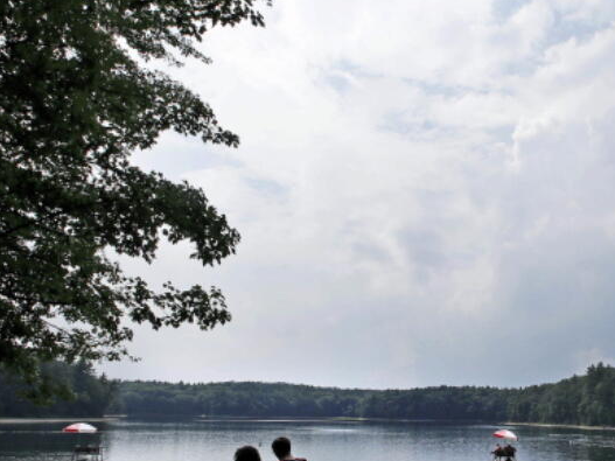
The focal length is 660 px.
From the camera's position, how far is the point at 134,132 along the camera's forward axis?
847 centimetres

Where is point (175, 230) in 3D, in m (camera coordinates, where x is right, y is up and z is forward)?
(-1.50, -0.01, 7.60)

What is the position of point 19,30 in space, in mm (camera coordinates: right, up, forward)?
(-2668, 1848, 6317)

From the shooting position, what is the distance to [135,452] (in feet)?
238

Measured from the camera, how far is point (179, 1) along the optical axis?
6.64 meters

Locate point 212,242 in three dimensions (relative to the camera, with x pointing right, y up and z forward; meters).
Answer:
(-1.08, -0.14, 7.66)

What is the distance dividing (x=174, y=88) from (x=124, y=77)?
4.28 feet

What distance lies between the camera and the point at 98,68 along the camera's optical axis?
6317 mm

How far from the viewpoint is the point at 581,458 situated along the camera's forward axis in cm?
7217

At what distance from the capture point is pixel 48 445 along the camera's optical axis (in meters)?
78.3

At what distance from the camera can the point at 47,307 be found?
817 centimetres

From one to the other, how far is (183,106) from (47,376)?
4.07m

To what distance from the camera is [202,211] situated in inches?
303

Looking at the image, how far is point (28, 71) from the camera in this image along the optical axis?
19.4 feet
